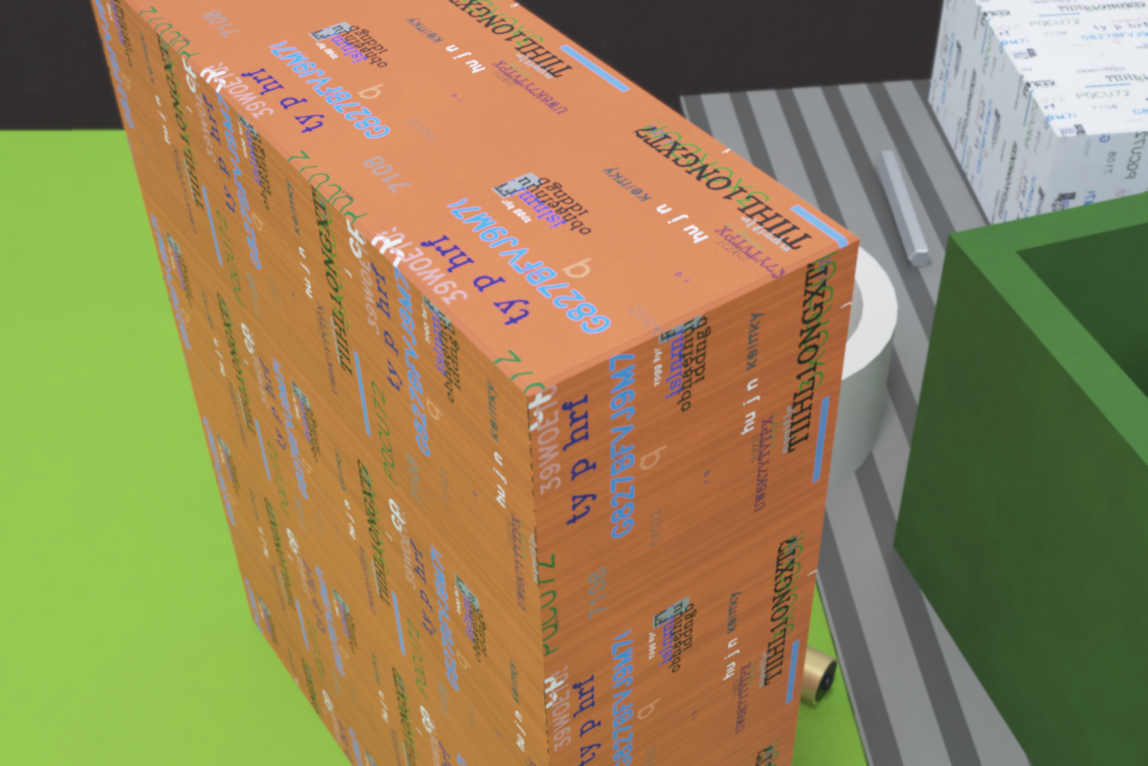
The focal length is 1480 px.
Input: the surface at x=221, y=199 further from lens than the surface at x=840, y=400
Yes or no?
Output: no
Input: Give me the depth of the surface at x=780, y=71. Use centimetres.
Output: approximately 96.3 cm
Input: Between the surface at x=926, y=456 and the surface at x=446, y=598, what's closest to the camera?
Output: the surface at x=446, y=598
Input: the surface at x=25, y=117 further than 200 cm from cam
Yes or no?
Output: no
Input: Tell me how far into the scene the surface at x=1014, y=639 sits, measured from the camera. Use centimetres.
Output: approximately 39.7 cm
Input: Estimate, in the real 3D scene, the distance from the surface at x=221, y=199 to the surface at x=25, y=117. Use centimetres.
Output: approximately 79.1 cm
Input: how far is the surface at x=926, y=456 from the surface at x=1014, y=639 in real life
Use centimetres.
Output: approximately 5.8 cm
